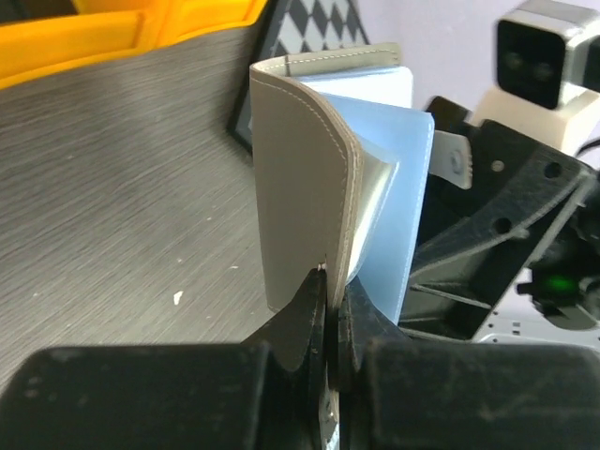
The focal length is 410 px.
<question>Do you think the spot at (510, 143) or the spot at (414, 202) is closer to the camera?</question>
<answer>the spot at (414, 202)</answer>
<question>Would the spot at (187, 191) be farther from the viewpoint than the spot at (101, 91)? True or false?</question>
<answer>true</answer>
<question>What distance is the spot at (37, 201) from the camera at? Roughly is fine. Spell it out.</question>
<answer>two hundred twenty-eight millimetres</answer>
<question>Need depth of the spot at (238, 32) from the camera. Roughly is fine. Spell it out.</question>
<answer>three hundred seventy-four millimetres</answer>
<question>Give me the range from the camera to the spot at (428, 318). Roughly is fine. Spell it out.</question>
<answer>one hundred ninety-three millimetres</answer>
